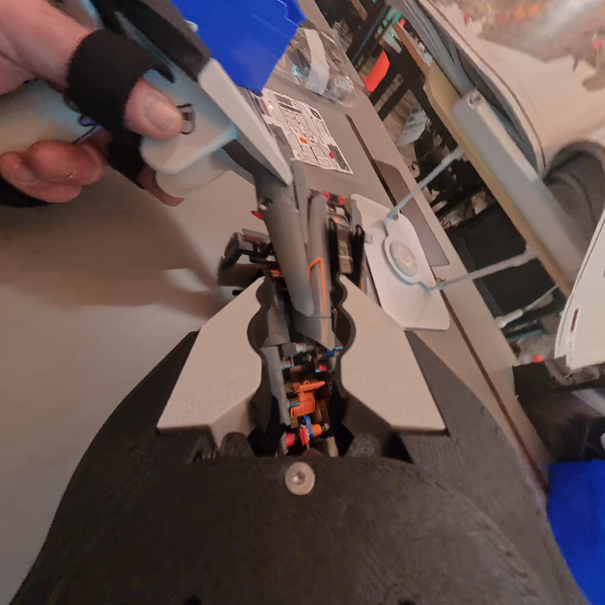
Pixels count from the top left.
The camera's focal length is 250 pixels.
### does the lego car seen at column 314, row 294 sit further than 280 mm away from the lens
nope

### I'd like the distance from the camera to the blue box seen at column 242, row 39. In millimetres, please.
roughly 303 mm

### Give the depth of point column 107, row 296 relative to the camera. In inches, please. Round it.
roughly 7 in

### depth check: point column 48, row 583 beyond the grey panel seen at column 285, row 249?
nope

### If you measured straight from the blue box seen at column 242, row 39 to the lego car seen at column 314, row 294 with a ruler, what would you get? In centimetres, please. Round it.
roughly 34 cm

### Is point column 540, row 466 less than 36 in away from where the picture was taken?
yep

